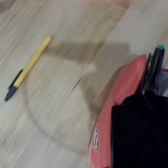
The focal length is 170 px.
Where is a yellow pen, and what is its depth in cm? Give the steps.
Pixel: (27, 69)
Endpoints: (4, 100), (49, 36)
Apparent size = √((49 - 4)² + (100 - 36)²) = 78 px
Physical size ≈ 14.7 cm
Depth = focal length × physical size / apparent size = 170 × 14.7 / 78 = 32.0 cm
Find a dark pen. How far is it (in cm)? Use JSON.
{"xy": [155, 65], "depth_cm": 18.8}
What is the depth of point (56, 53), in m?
0.334
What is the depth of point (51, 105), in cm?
33.7
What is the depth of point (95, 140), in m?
0.314
